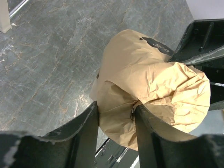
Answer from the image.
what is distance of the surface at 201,132 to the camera
A) 1.123 m
B) 0.207 m
C) 0.363 m
D) 0.639 m
D

Give me the depth of the roll near 150,80.
A) 0.120 m
B) 0.064 m
A

Can you tell how far the grey tabletop near 38,63 is from the camera?
A) 0.577 m
B) 0.179 m
C) 0.321 m
D) 1.037 m
C

Does the surface at 212,35 lie beyond 0.34 m of the camera?
A) No
B) Yes
A

